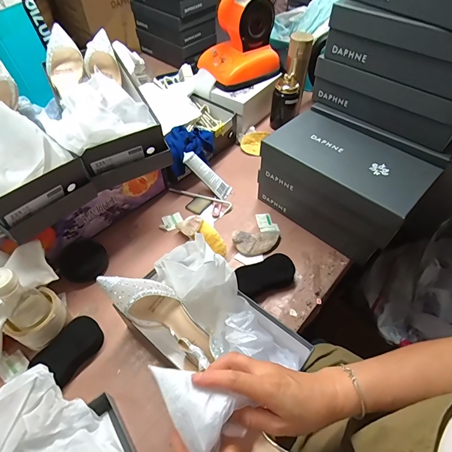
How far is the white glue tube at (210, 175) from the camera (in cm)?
78.5
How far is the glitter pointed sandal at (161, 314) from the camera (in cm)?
51.3
